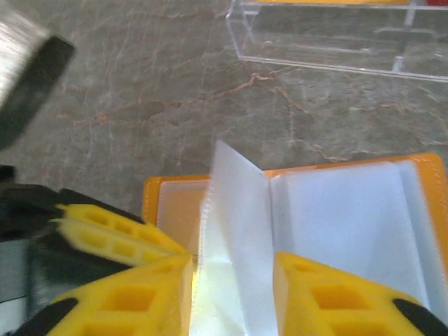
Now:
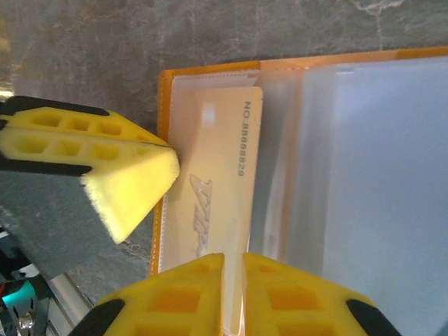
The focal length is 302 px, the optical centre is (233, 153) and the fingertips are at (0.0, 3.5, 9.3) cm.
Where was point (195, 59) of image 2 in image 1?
[210, 167]
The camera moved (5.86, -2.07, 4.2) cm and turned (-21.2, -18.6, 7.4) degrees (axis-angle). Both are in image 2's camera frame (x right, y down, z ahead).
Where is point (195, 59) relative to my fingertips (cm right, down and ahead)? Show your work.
In image 1: (210, 167)
Lens distortion: small
With the camera's turn undone = (210, 167) rotated by (21.2, 18.6, -7.4) degrees = (306, 46)
Shift in x = 306 - 195 = 111 px
Pixels from centre = 306 - 233 = 73 px
Depth = (focal length * move right - pixels from centre * move ahead) / shift = (302 * 5.86 - 73 * 4.2) / 111 = (1769.72 - 306.6) / 111 = 1463.12 / 111 = 13.2 cm
Right of the camera = (x - centre x) * depth / focal length = (195 - 233) * 13.2 / 302 = -1.7 cm
Down from the camera = (y - centre y) * depth / focal length = (59 - 153) * 13.2 / 302 = -4.1 cm
From the fingertips = (right, down, depth) - fingertips = (-1.7, -4.1, 13.2) - (0.0, 3.5, 9.3) = (-1.7, -7.6, 3.9) cm
Would closing now pinch that exact spot? no
